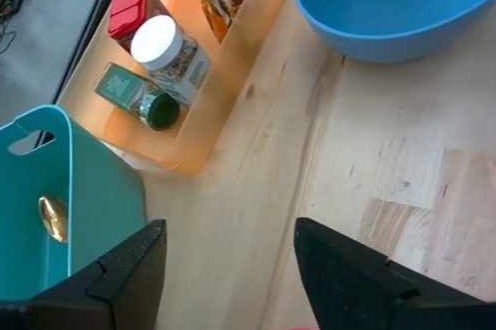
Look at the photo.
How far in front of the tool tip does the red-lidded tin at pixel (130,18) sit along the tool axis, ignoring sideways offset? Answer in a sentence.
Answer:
The red-lidded tin at pixel (130,18) lies ahead of the gripper tips, along the gripper axis, by 10.6 in.
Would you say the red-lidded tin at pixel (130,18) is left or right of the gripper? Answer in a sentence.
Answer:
In the photo, the red-lidded tin at pixel (130,18) is found to the left of the gripper.
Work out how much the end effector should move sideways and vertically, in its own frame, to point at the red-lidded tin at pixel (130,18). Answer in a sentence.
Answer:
The in-plane displacement from the gripper axis to the red-lidded tin at pixel (130,18) amounts to 3.3 in to the left and 3.7 in up.
